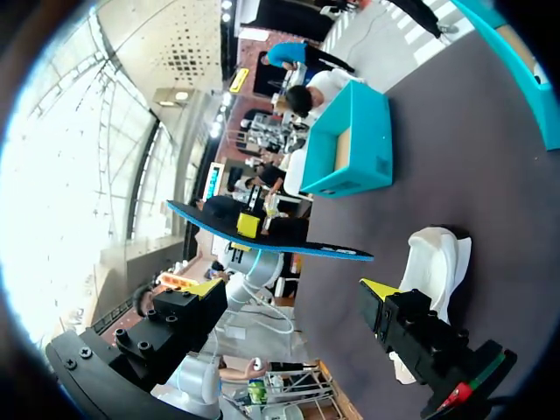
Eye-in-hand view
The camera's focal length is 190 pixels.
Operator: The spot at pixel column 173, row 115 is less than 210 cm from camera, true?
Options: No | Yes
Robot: No
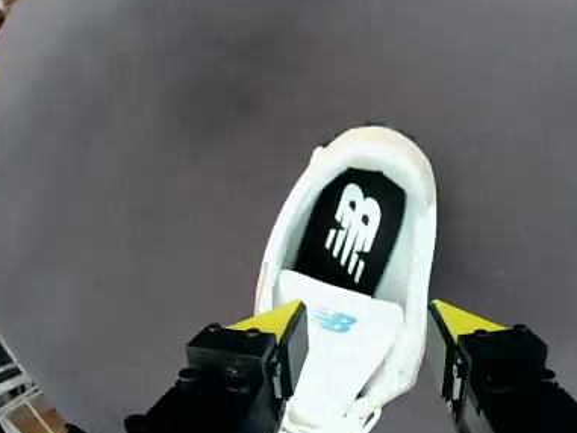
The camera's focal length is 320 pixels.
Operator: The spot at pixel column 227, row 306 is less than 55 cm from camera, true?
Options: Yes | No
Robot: Yes
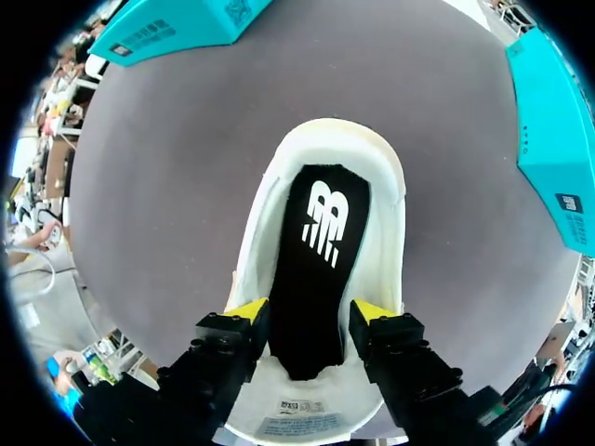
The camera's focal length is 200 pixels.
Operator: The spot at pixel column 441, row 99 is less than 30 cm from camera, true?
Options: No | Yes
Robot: Yes
